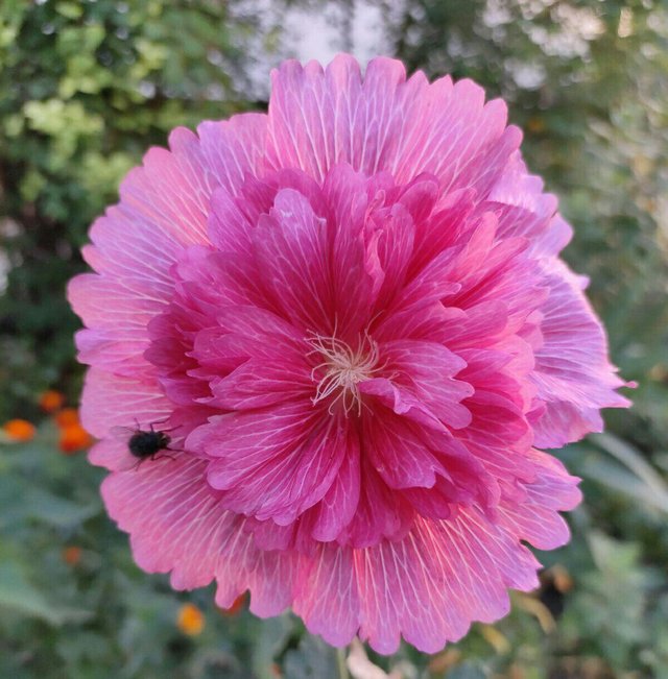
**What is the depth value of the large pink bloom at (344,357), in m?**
It's 0.14 m away.

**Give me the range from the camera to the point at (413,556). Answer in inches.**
Around 5 in.

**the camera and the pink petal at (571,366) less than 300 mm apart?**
yes

